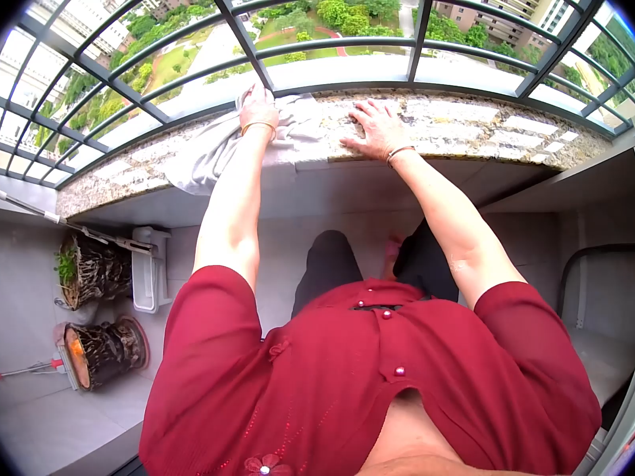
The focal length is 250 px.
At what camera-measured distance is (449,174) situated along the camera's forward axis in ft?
2.244

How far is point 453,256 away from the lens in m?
0.300

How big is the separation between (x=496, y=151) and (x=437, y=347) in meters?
0.454

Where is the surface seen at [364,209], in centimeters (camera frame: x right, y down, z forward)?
(19.6, -11.9, 102.0)

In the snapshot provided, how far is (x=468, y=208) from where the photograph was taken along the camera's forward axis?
0.981 feet

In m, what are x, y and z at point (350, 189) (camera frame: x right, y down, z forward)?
(0.130, -0.194, 0.967)

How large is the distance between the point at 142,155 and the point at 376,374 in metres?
0.736

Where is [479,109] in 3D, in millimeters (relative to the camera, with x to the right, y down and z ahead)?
(369, -297, 413)

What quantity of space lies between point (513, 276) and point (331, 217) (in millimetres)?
846

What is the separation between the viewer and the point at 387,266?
0.948 meters

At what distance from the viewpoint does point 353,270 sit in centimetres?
67.0

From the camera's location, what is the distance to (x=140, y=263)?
105.7 cm

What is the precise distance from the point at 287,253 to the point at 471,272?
2.920ft

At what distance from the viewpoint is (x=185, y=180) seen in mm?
502

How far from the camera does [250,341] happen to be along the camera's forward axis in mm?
194

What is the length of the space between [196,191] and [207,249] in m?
0.329

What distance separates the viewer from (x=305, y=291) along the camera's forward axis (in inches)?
25.01

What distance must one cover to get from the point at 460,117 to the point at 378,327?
47.2cm
